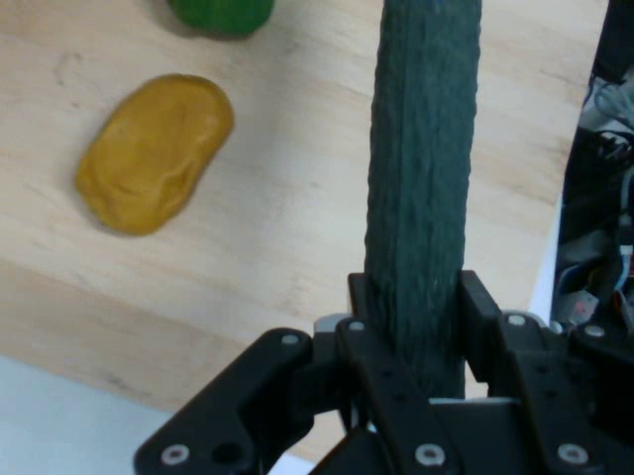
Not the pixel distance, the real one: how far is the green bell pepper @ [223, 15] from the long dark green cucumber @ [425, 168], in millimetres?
210

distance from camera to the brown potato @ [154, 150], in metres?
0.297

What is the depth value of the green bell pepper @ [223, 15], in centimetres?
33.8

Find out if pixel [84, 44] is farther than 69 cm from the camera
No

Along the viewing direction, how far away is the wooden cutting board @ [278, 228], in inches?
13.5

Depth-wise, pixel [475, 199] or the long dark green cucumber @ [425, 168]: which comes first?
long dark green cucumber @ [425, 168]

